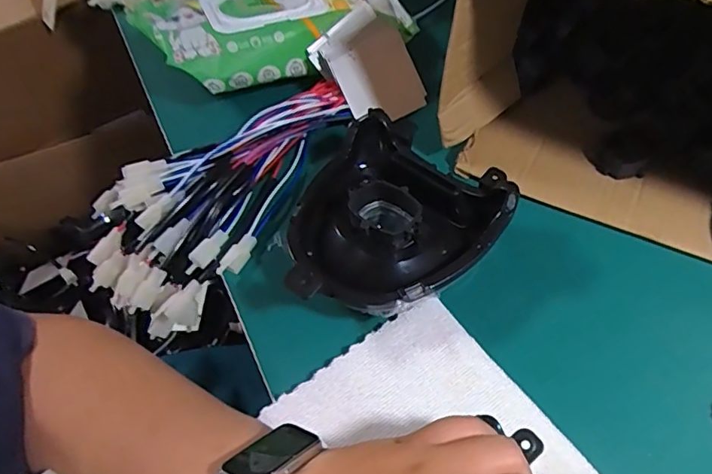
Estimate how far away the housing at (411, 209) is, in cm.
35.2
